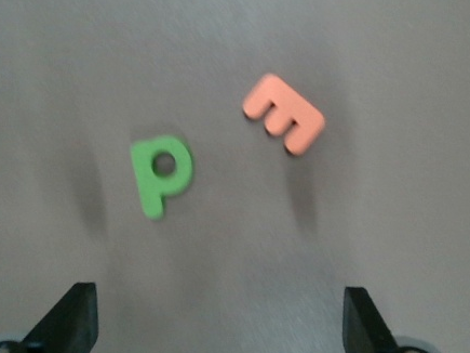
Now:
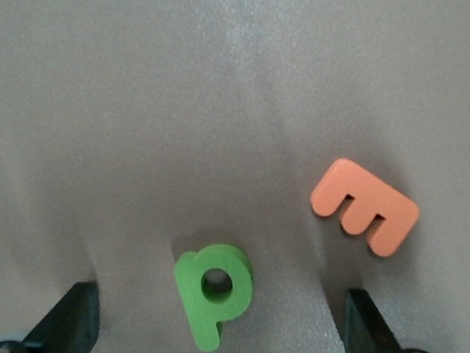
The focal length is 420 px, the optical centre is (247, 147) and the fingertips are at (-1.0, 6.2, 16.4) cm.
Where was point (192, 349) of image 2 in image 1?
[140, 213]
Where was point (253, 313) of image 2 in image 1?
[192, 193]
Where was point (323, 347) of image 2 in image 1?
[244, 226]
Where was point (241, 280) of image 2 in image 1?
[184, 162]
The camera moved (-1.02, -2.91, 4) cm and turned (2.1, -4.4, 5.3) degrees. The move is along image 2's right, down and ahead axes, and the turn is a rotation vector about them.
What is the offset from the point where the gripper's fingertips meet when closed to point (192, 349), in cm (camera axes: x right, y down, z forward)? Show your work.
Match in image 1: (140, 213)
Lens distortion: small
Without the rotation = (140, 213) rotated by (-2.1, 4.4, -5.3) degrees = (180, 236)
Shift in y = 236 − 349 = -113 px
Pixels from centre = 236 − 147 = 89 px
Depth = (focal length × move down − pixels from centre × move ahead) ÷ shift = (420 × (-2.91) − 89 × 4) ÷ (-113) = (-1222.2 − 356) ÷ (-113) = -1578.2 ÷ (-113) = 14.0 cm
Right of the camera = (x − centre x) × depth ÷ focal length = (192 − 247) × 14.0 ÷ 420 = -1.8 cm
Down from the camera = (y − centre y) × depth ÷ focal length = (349 − 147) × 14.0 ÷ 420 = 6.7 cm
Offset = (right, down, depth) − fingertips = (-1.8, 6.7, 14.0) − (-1.0, 6.2, 16.4) = (-0.8, 0.5, -2.4) cm
Between the fingers? yes
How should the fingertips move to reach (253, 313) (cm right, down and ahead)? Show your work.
Match in image 1: (192, 193)
Lens distortion: small
Without the rotation = (192, 193) rotated by (-2.1, 4.4, -5.3) degrees = (229, 212)
Shift in y = 212 − 313 = -101 px
Pixels from centre = 212 − 147 = 65 px
Depth = (focal length × move down − pixels from centre × move ahead) ÷ shift = (420 × (-2.91) − 65 × 4) ÷ (-101) = (-1222.2 − 260) ÷ (-101) = -1482.2 ÷ (-101) = 14.7 cm
Right of the camera = (x − centre x) × depth ÷ focal length = (253 − 247) × 14.7 ÷ 420 = 0.2 cm
Down from the camera = (y − centre y) × depth ÷ focal length = (313 − 147) × 14.7 ÷ 420 = 5.8 cm
Offset = (right, down, depth) − fingertips = (0.2, 5.8, 14.7) − (-1.0, 6.2, 16.4) = (1.2, -0.4, -1.7) cm
Between the fingers? yes
